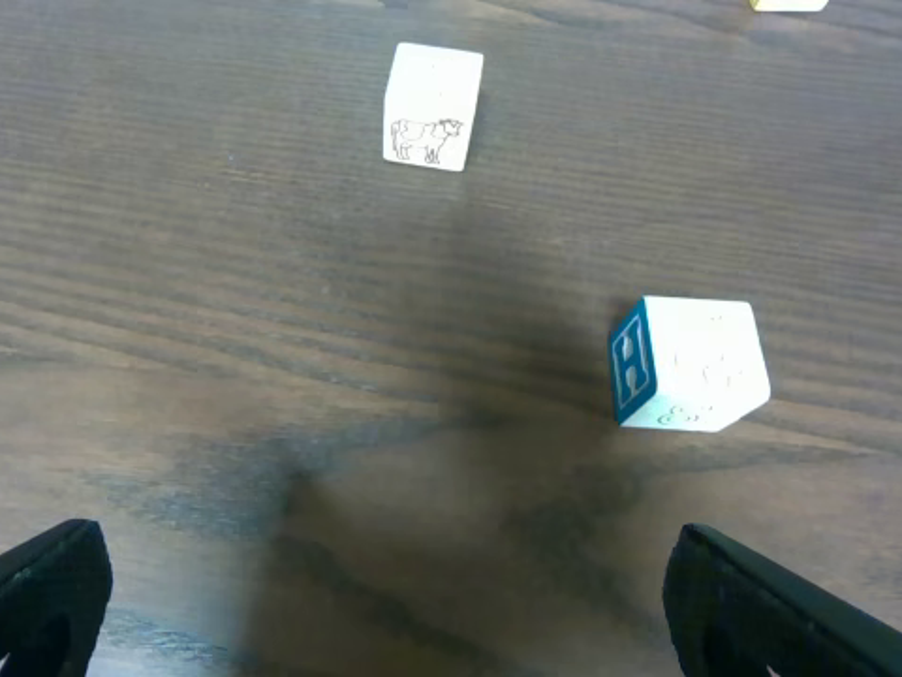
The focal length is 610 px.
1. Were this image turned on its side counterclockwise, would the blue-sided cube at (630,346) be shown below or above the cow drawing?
above
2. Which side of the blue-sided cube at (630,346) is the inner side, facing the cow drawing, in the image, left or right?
left
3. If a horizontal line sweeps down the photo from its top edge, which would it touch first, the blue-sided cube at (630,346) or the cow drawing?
the cow drawing
